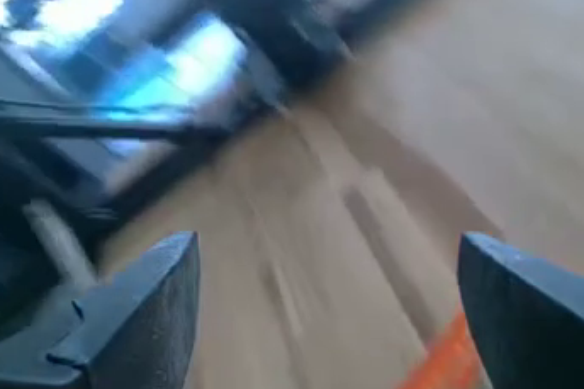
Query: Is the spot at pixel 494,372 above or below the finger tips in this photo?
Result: Below.
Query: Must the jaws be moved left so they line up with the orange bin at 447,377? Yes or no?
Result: No.
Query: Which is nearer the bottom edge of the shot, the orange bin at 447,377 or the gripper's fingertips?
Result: The orange bin at 447,377.
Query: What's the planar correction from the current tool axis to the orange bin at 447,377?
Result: Right by 7.7 cm, then down by 15.7 cm.
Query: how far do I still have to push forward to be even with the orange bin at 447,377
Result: 13.8 cm.
